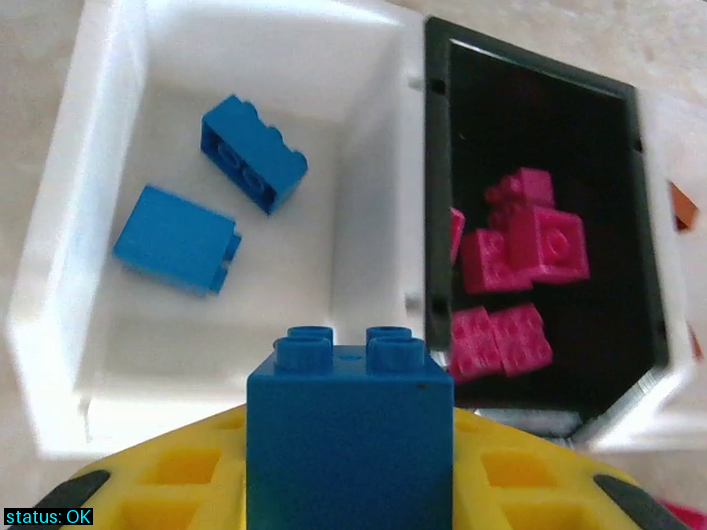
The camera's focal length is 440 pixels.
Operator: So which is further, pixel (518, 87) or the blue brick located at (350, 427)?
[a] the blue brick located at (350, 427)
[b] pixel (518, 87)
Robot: b
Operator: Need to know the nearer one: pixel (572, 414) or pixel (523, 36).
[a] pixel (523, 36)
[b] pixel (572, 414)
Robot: b
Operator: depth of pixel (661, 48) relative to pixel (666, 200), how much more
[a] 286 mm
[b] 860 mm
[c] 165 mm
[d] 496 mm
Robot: c
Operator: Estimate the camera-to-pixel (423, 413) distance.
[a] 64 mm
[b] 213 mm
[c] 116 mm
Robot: a
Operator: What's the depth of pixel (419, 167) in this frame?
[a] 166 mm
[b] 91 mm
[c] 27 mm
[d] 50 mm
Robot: a
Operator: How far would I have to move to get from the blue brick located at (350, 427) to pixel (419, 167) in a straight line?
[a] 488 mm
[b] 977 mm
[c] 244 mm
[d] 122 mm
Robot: d
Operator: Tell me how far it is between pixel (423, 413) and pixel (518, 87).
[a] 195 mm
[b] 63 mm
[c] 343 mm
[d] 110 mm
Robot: a
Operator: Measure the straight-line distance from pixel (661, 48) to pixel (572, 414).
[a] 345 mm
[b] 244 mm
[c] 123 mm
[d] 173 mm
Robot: a
